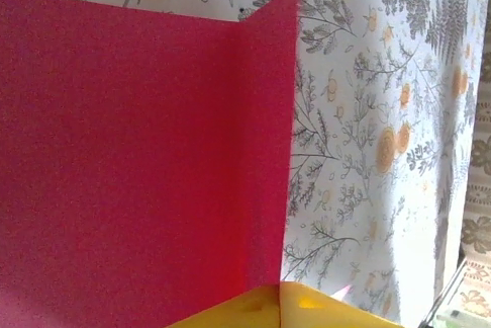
Work out where to send the fingers, relative to themselves, to reach the paper at (126, 133). (Unit: mm) Answer in JSON. Positive means right and down and forward.
Answer:
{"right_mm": -49, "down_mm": -24, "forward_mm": 48}
Need to know: does aligning with the sheet at (389, 63) require a leftward move of the jaws? Answer in JSON.
Answer:
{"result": false}
wrist cam: the sheet at (389, 63) above or below the jaws' center line, how far
(Unit: mm) Answer in JSON. Use signs: + is down.
Answer:
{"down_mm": -6}
Measured only along the gripper's pointing direction, how far away from the fingertips is the sheet at (389, 63), in mm? Answer in JSON.
Answer:
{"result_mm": 237}
